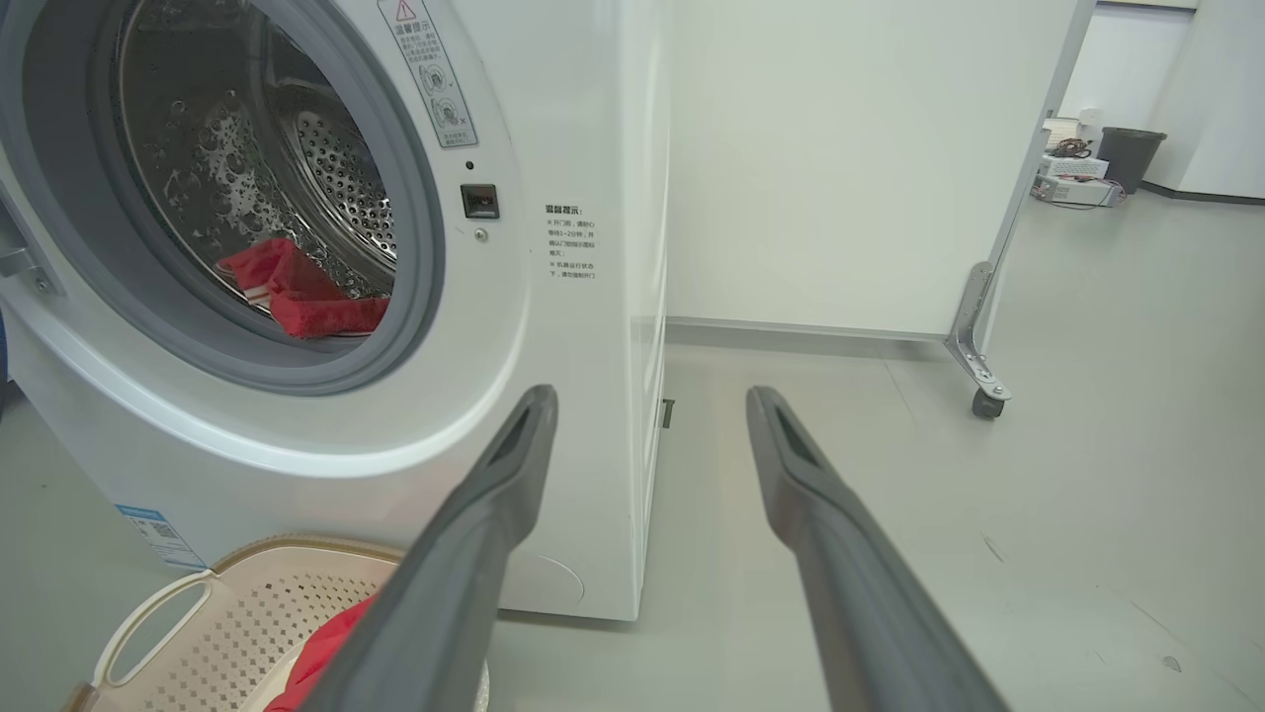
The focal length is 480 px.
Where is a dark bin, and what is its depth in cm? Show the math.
Position in the image: (1131, 158)
Endpoints: (1102, 140), (1149, 166)
Apparent size = sqrt((1149 - 1102)**2 + (166 - 140)**2) = 54 px
Real size ~ 28.0 cm
Depth = focal length * real size / apparent size = 480 * 28.0 / 54 = 248.9 cm
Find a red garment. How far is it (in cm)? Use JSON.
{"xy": [297, 298], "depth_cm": 45.0}
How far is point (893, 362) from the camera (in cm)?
102.7
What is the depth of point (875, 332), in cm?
97.6
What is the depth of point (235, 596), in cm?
45.4
